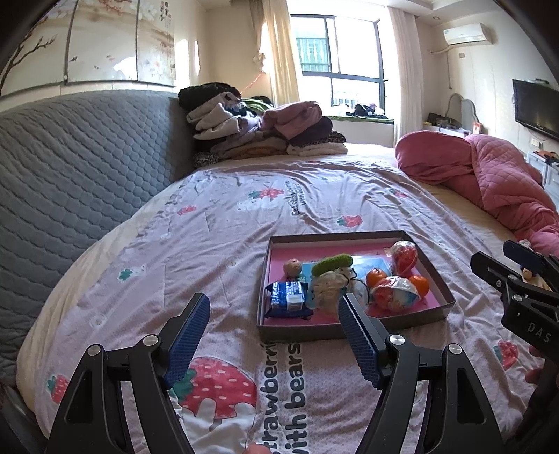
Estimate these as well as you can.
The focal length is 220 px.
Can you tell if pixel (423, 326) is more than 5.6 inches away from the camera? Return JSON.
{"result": true}
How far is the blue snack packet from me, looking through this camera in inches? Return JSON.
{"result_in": 11.9}
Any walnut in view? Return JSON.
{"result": true}
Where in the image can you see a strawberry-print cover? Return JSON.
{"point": [217, 224]}
